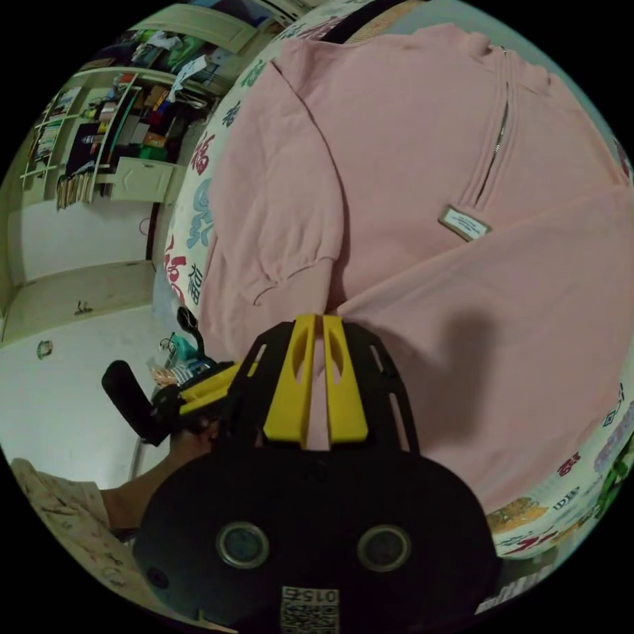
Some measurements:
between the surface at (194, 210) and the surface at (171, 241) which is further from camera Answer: the surface at (171, 241)
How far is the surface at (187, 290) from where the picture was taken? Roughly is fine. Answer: ~38 centimeters
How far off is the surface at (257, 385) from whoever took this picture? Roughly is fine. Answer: ~7 centimeters
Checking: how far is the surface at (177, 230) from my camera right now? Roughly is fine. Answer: ~37 centimeters
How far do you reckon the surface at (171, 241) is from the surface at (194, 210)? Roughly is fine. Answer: ~14 centimeters
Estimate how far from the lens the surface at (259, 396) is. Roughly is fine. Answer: ~7 centimeters
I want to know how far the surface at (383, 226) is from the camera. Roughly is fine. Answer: ~14 centimeters
